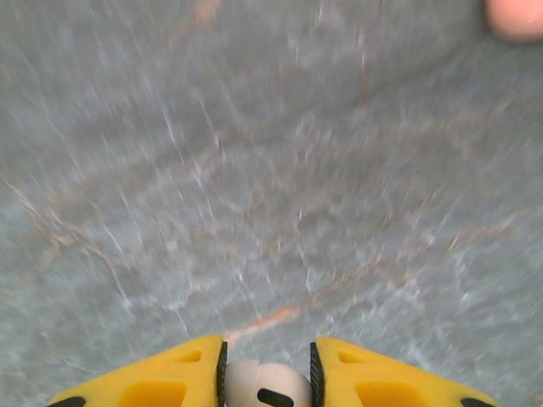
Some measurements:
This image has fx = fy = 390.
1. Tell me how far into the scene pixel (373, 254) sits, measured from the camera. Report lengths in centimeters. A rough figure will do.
Around 19 centimeters.
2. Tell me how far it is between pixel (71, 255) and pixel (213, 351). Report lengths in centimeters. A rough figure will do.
Around 17 centimeters.
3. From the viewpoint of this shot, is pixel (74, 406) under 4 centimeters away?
No.
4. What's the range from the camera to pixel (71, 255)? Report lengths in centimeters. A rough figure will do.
Around 21 centimeters.
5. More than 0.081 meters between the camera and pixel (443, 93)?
Yes.
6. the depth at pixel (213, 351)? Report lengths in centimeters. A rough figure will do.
Around 8 centimeters.
